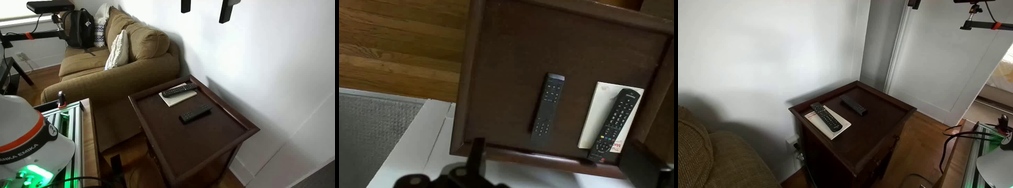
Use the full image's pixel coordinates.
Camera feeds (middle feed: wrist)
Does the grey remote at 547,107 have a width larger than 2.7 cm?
yes

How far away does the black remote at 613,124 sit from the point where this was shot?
roughly 65 cm

